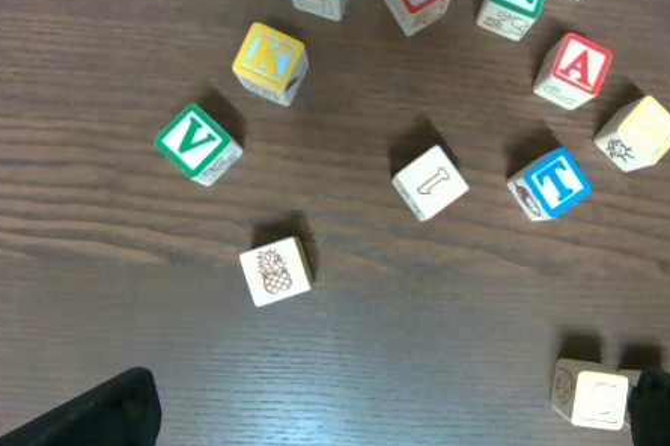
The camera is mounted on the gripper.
Q: Which half, bottom or top, does the red-faced cube at column 572, row 74 occupy after the frame is given a three-quarter turn clockwise?
A: top
Q: Which side of the red-faced cube at column 572, row 74 is the white picture cube at column 428, row 181 not on, left or right?
A: right
Q: After trading the spots of the white picture cube at column 428, row 181 and the yellow-faced cube at column 639, row 134, which way would the yellow-faced cube at column 639, row 134 have moved in the picture, left or right?
A: left
Q: Rotate the picture 90 degrees anticlockwise: which edge, bottom or top, is the yellow-faced cube at column 639, row 134 now closer to?
A: top
